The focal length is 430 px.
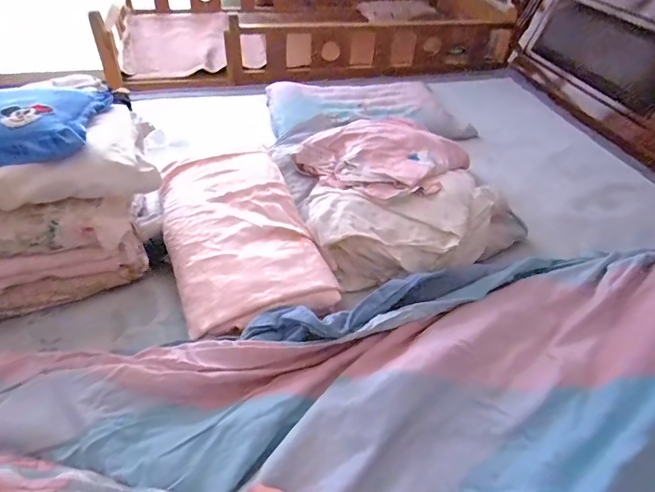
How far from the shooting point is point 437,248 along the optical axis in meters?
0.865

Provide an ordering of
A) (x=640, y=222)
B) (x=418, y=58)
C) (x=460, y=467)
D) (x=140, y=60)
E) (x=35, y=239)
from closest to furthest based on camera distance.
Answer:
1. (x=460, y=467)
2. (x=35, y=239)
3. (x=640, y=222)
4. (x=140, y=60)
5. (x=418, y=58)

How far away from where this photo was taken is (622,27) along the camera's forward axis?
4.219 feet

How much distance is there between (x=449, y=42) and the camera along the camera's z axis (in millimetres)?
1845

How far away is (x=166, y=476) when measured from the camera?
57.2cm

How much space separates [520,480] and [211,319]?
1.799ft

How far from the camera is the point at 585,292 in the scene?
0.869 metres

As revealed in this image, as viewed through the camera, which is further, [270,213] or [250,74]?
[250,74]

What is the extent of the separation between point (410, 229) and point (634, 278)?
1.549ft

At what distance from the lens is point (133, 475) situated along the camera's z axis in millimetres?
563

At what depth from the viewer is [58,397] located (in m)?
0.604

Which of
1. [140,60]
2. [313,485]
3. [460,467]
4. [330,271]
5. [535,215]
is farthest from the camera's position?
[140,60]

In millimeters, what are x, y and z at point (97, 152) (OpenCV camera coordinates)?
(-400, -163, 751)

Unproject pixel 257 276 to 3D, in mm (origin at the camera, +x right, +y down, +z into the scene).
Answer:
(-128, 57, 788)

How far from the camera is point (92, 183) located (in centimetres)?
72.2

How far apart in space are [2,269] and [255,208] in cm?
45.8

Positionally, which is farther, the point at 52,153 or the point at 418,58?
the point at 418,58

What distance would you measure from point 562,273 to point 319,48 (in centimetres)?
139.7

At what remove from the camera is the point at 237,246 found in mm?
867

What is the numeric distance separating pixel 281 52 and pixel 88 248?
1352 mm

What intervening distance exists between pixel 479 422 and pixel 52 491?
2.006 feet

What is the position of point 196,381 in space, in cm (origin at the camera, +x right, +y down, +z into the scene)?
(-19.8, 20.4, 65.1)

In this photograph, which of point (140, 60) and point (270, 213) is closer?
point (270, 213)
